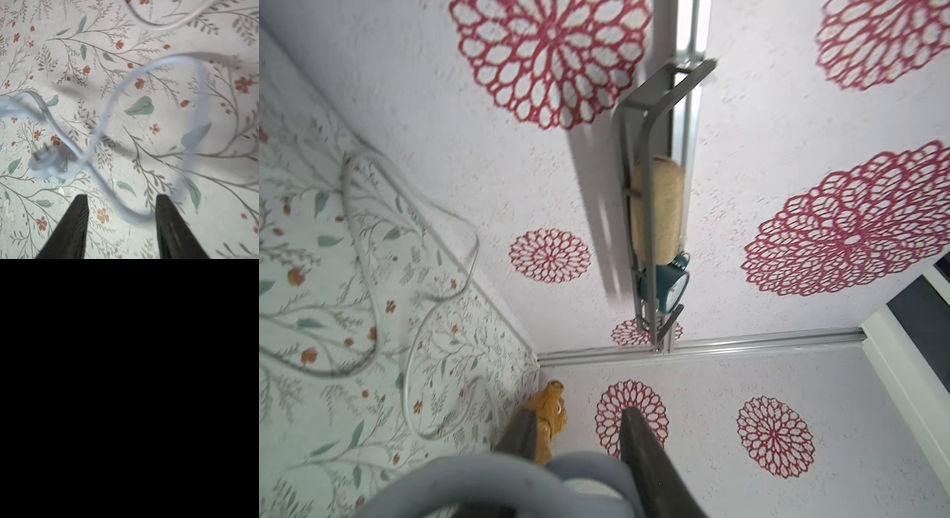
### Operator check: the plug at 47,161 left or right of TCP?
For the plug at 47,161, it's left.

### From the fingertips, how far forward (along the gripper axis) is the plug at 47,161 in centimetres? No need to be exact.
I'd say 10 cm.

